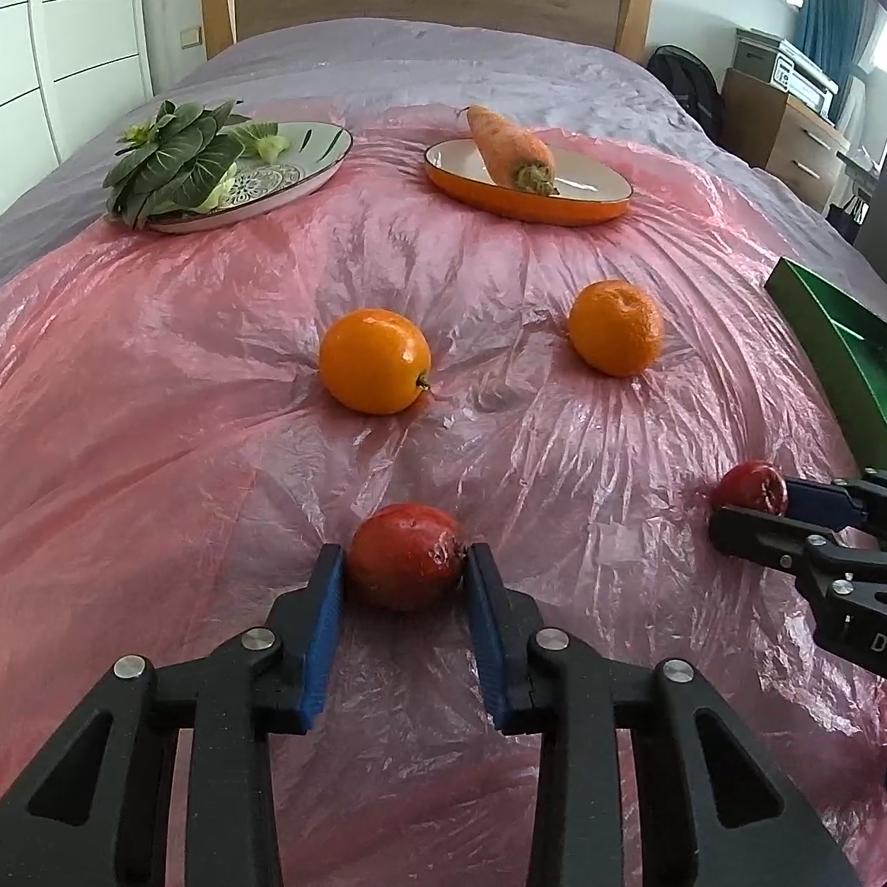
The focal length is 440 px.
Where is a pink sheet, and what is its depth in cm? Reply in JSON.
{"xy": [141, 460], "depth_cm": 13.0}
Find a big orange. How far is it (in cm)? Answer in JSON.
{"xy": [373, 351], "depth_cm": 14.7}
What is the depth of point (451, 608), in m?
0.119
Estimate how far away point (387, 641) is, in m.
0.112
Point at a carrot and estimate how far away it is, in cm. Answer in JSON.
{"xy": [518, 163], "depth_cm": 24.3}
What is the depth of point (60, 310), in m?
0.171
